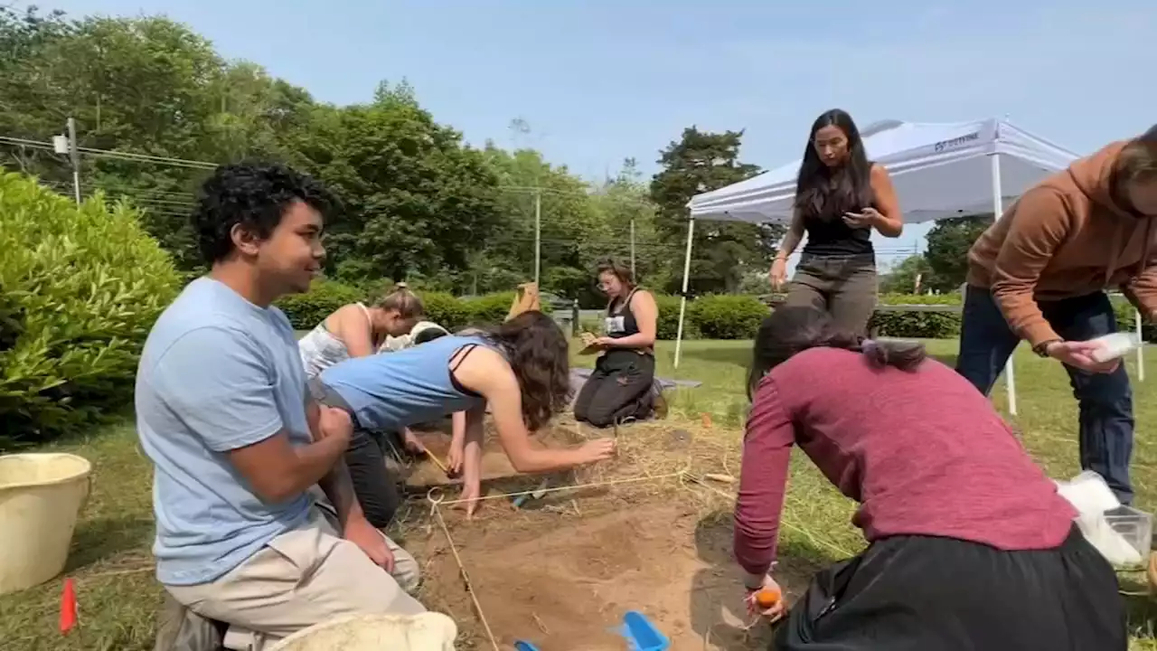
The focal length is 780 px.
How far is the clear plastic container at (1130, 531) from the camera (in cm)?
214.5
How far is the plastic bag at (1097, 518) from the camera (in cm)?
206.6
